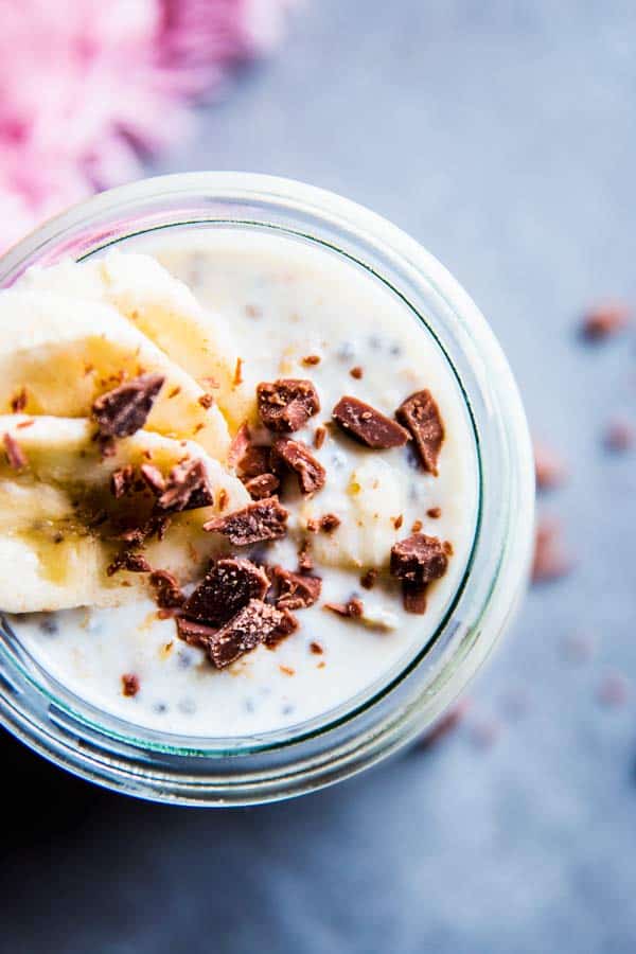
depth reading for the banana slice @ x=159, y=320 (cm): 22.6
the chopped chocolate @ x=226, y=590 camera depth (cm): 23.0
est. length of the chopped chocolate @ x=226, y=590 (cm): 1.2
